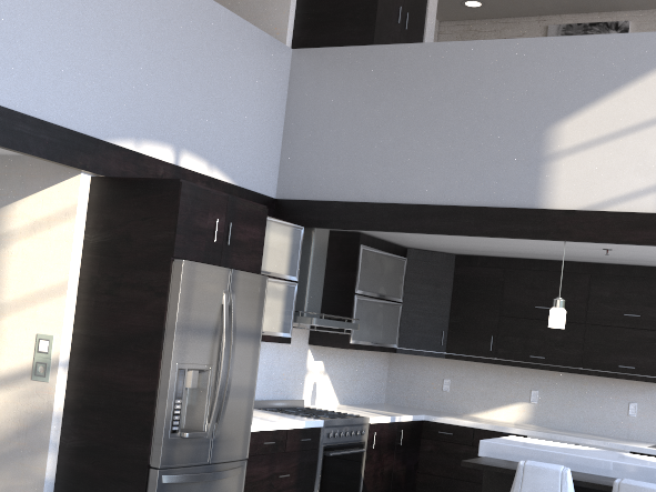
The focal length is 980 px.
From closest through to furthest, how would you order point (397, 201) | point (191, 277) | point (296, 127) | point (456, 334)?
point (191, 277) → point (397, 201) → point (296, 127) → point (456, 334)

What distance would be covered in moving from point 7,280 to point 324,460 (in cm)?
245

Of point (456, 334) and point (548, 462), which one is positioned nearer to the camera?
point (548, 462)

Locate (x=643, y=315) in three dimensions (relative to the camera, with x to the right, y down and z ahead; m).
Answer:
(2.49, 0.55, 7.77)

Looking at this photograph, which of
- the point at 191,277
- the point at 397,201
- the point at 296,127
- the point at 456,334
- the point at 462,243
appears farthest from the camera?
the point at 456,334

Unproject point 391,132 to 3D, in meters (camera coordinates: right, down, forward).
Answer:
(0.43, -0.77, 6.78)

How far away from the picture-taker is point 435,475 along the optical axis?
8051 millimetres

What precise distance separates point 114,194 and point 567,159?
2.79m

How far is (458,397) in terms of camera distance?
8734 mm

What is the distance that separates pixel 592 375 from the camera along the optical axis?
27.0 feet

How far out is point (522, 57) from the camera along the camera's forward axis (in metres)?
6.42

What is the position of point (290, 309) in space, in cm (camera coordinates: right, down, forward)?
(-26, 44, 673)

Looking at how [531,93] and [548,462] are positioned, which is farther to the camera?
[531,93]

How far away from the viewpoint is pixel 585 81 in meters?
6.20

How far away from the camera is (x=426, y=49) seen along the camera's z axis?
6741 mm

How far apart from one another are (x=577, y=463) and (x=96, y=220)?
2.95 metres

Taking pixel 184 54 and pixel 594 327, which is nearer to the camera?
pixel 184 54

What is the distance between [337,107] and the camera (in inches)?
276

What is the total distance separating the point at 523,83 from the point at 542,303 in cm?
239

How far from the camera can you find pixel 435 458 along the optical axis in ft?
26.4

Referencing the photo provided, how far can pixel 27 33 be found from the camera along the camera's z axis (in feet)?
16.3

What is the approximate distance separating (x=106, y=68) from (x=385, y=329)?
3550 mm

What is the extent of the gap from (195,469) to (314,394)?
266 cm
